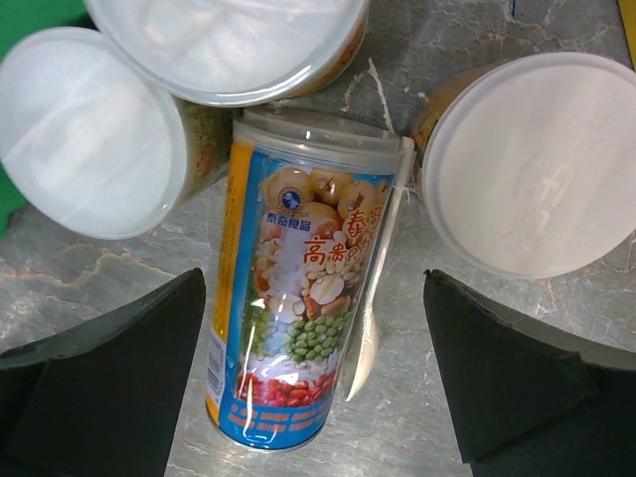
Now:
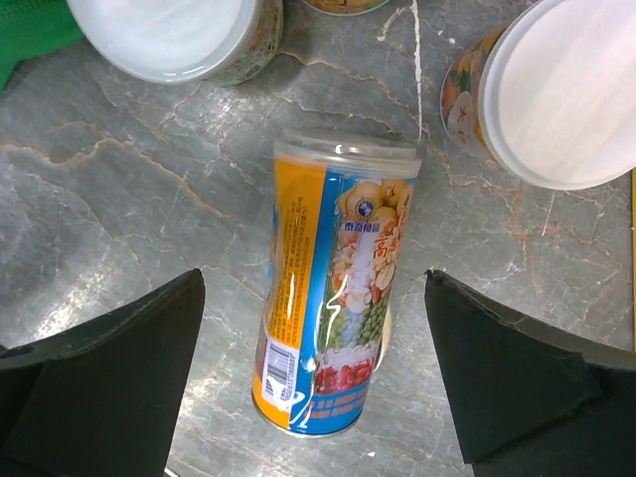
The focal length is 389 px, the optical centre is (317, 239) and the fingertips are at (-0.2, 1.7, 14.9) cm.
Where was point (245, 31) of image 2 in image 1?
[187, 159]
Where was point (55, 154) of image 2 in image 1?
[64, 276]
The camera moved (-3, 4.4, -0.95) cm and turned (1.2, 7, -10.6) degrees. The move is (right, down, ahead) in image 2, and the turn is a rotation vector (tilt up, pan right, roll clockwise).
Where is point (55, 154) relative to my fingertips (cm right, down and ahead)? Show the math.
In image 1: (64, 276)
Lens distortion: small
With the camera's turn undone = (64, 276) rotated by (-1.2, -7, 10.6) degrees = (-14, 232)
Disparity in y = 232 - 154 = 78 px
Pixels from centre = 232 - 239 = -7 px
Depth = (focal length * move down - pixels from centre * move ahead) / disparity = (389 * 4.4 - (-7) * (-0.95)) / 78 = (1711.6 - 6.65) / 78 = 1704.95 / 78 = 21.9 cm
Right of the camera ≈ -15.0 cm
Down from the camera ≈ -4.8 cm
Offset = (right, down, depth) - fingertips = (-15.0, -4.8, 21.9) - (-0.2, 1.7, 14.9) = (-14.8, -6.5, 7.0) cm
Is that point where the fingertips would close? no
